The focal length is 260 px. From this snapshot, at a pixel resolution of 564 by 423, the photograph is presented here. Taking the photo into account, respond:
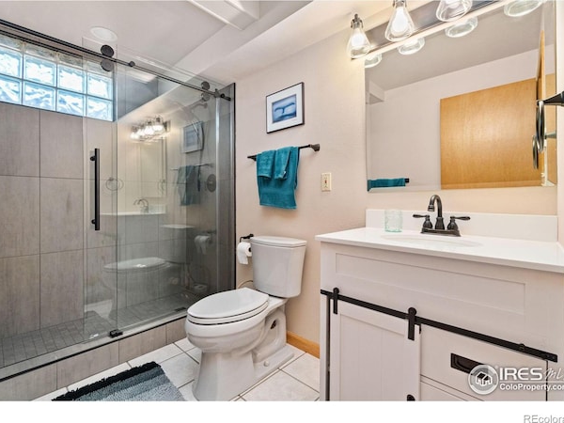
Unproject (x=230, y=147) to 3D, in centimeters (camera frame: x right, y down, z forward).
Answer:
(-44, -56, 227)

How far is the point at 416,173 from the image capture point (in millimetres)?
1367

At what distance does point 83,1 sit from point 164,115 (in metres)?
0.75

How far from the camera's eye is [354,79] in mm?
1533

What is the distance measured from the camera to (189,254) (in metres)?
2.22

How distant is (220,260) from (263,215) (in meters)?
0.61

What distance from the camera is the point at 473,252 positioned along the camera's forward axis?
80cm

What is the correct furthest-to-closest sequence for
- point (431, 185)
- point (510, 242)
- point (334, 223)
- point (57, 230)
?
point (57, 230), point (334, 223), point (431, 185), point (510, 242)

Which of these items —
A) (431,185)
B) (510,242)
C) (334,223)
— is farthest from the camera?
(334,223)

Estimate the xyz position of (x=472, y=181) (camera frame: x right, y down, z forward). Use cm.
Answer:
(88, -14, 121)

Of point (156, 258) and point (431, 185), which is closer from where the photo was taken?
point (431, 185)

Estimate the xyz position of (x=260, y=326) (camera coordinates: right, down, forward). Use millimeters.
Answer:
(-114, 626, 1424)

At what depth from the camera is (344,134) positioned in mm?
1573

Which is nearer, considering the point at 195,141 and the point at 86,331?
the point at 86,331

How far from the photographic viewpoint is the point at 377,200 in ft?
4.82

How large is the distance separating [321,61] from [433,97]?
719 millimetres

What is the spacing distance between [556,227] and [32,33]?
9.36ft

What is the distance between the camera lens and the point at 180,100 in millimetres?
2099

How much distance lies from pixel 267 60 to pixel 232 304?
168cm

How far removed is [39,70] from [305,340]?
274 centimetres

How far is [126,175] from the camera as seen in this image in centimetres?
185

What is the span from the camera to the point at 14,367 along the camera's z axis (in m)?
1.40

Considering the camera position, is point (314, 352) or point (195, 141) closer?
point (314, 352)
